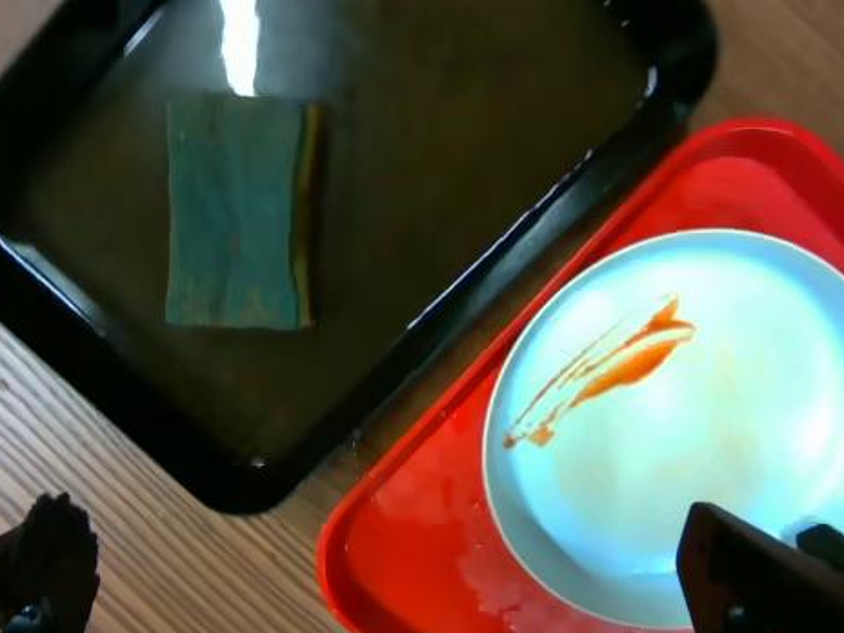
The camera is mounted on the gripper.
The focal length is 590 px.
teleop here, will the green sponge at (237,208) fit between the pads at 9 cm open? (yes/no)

yes

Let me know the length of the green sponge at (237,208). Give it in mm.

I'd guess 92 mm.

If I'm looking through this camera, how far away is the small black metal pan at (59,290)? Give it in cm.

Depth: 25.9 cm.

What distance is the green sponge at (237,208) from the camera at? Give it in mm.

I'd say 236 mm.

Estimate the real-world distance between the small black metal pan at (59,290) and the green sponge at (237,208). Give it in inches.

Just about 3.7 in.

